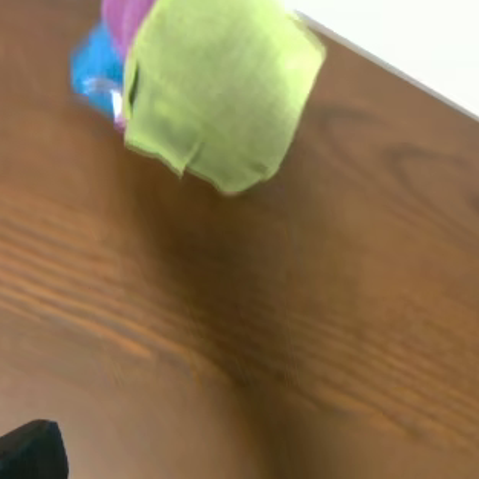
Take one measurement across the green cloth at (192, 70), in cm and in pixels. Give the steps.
Real size ≈ 13.0 cm
Edges: (133, 46), (299, 115)
Size in pixels = √((299 - 133)² + (115 - 46)²) = 180 px
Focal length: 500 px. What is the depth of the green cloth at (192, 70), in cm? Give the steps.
Depth = focal length · real size / size in pixels = 500 · 13.0 / 180 = 36.1 cm
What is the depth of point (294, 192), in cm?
43.8
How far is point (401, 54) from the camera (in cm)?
52.1
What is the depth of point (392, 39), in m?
0.508
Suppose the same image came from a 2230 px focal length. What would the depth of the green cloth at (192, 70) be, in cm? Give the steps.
Depth = focal length · real size / size in pixels = 2230 · 13.0 / 180 = 161.1 cm
